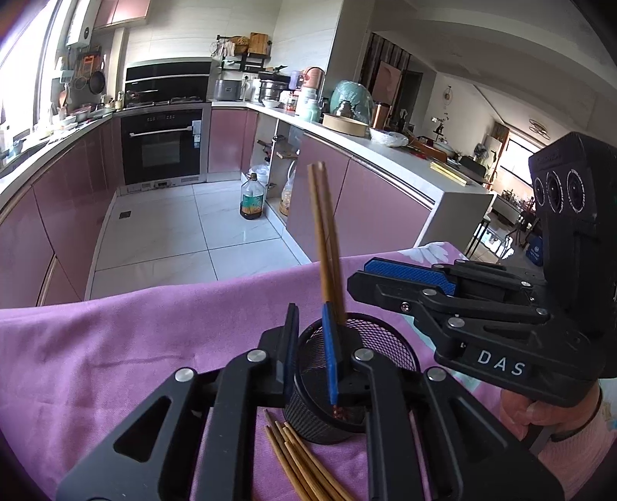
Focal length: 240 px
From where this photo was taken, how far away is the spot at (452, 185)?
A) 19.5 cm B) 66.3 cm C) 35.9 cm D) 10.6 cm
B

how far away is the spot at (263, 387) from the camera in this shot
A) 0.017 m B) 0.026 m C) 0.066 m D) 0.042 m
C

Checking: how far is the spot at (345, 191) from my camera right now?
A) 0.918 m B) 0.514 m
A

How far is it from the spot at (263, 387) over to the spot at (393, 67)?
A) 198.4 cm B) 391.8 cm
B

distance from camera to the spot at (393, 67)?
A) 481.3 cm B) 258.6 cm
B

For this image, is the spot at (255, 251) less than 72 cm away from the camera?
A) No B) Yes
A

